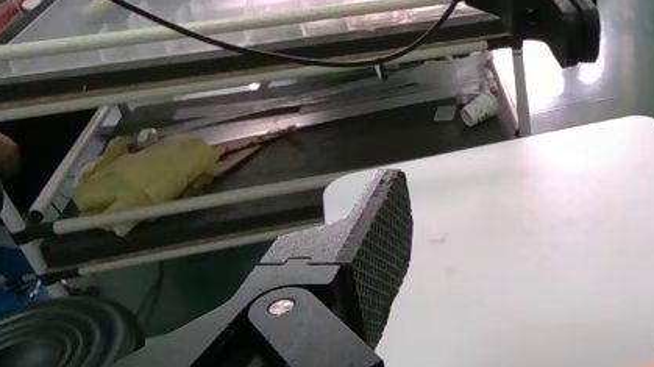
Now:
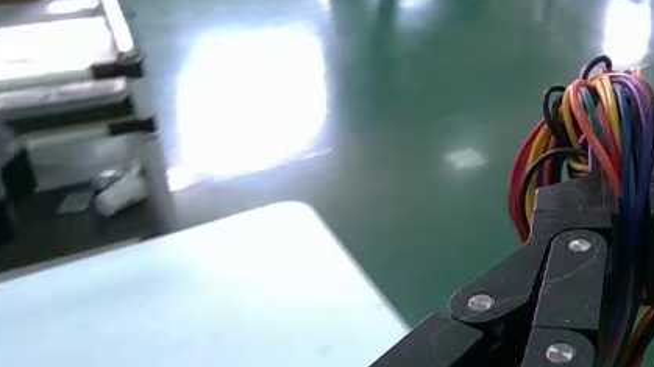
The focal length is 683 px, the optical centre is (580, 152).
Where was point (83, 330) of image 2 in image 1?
[488, 201]
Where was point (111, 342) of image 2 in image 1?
[511, 214]
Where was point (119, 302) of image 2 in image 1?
[512, 182]
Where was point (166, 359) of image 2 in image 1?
[556, 234]
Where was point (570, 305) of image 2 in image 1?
on the gripper
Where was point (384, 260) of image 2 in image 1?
out of view
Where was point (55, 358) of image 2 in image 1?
[470, 220]
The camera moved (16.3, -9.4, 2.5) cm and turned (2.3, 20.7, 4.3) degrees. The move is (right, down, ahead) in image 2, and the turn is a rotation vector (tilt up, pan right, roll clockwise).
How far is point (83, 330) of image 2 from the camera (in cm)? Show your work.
Same point in image 1: (488, 201)
Lens distortion: too large to triangulate
Depth by eye ≈ 86.3 cm
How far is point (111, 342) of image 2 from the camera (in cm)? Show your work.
Same point in image 1: (511, 214)
Lens distortion: too large to triangulate
Depth by eye ≈ 85.2 cm
